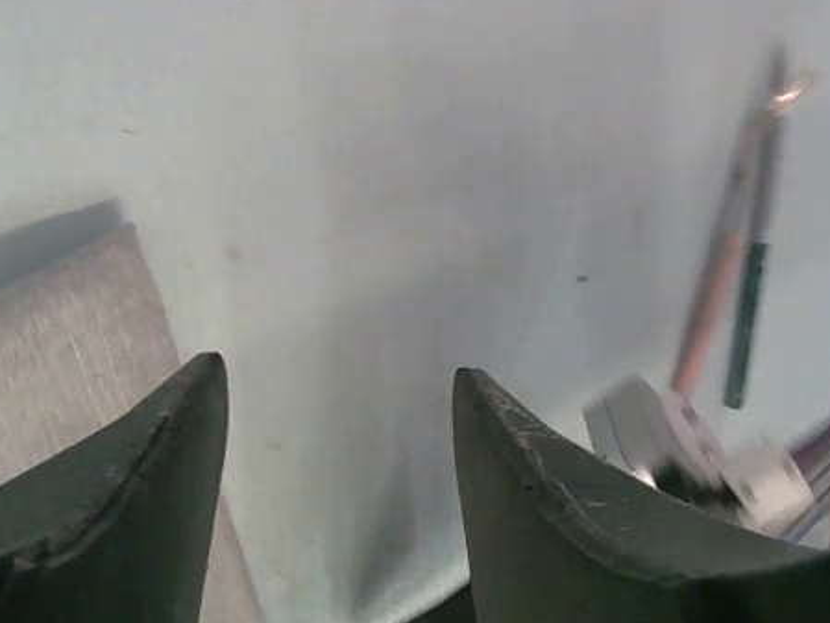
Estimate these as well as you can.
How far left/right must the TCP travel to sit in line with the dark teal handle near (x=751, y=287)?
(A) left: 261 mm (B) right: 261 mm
B
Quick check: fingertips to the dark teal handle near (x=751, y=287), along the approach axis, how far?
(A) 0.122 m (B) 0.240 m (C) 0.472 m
B
